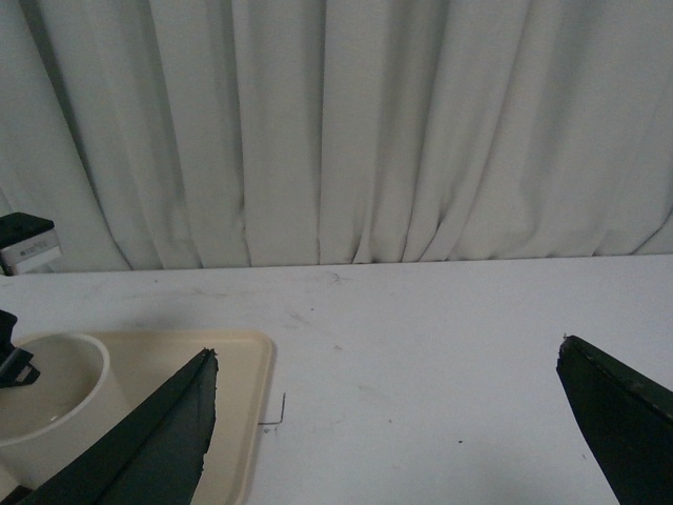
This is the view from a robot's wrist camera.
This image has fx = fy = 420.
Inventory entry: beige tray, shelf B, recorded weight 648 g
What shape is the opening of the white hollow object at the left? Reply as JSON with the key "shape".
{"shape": "round"}
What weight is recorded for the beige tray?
648 g
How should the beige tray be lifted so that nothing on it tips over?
Keep it level and lift slowly.
Note to self: check how much farther the point at x=629, y=289 is from the camera than the point at x=393, y=470. Measure in centimetres.
22.9
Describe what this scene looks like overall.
A white, lightly marked tabletop stands in front of a pale hanging curtain. On the left are a beige tray, a white hollow object and some black parts, while most of the table is empty. Dark gripper fingers reach in from the lower left and right.
